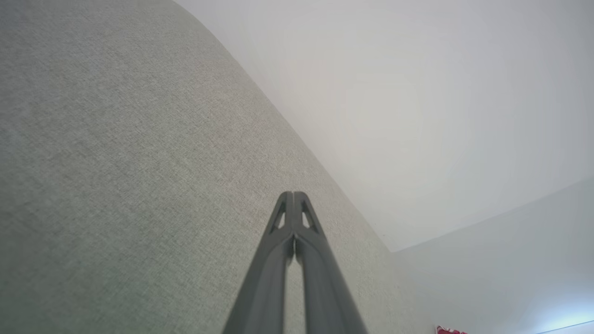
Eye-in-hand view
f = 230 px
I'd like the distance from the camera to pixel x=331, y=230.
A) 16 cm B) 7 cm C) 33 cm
C

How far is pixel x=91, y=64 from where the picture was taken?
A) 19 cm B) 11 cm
A

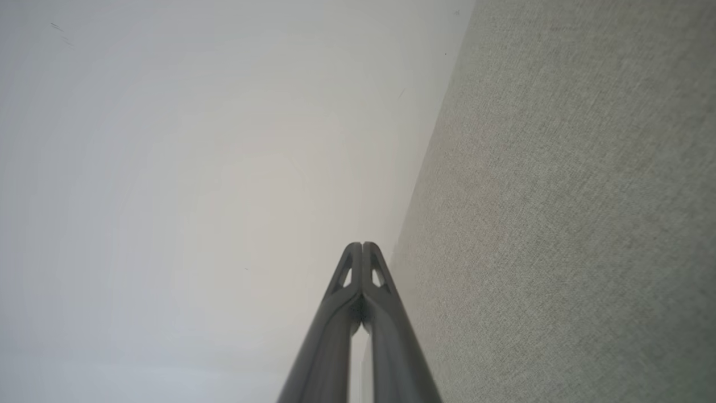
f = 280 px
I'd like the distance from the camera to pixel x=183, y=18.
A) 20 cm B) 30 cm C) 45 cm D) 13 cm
C

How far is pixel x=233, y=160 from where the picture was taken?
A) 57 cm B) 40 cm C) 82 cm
A

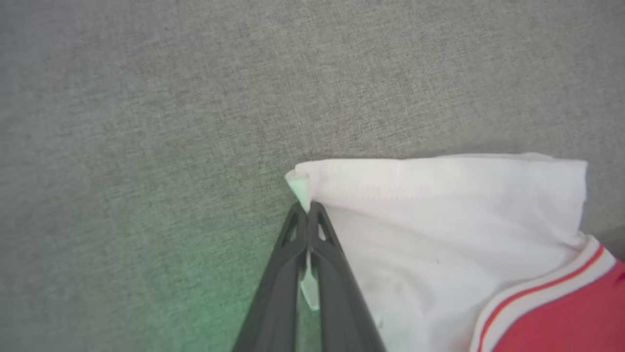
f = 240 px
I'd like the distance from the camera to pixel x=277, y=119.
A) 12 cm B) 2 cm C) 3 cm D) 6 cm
A

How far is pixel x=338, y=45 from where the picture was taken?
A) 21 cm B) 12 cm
B

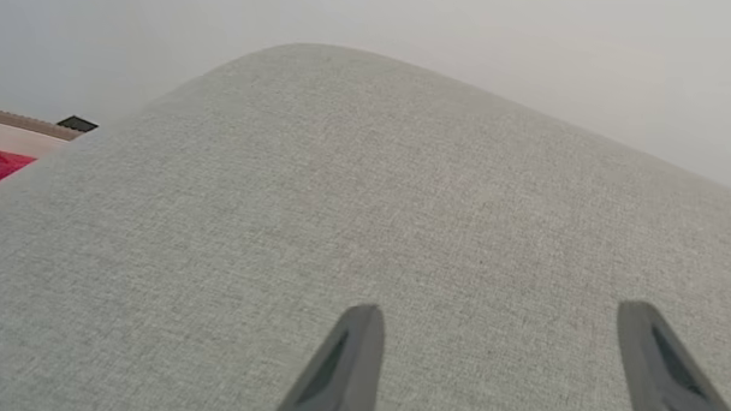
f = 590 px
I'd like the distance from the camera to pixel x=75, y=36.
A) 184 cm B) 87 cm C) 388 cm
B

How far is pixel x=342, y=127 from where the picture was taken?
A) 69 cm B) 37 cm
B

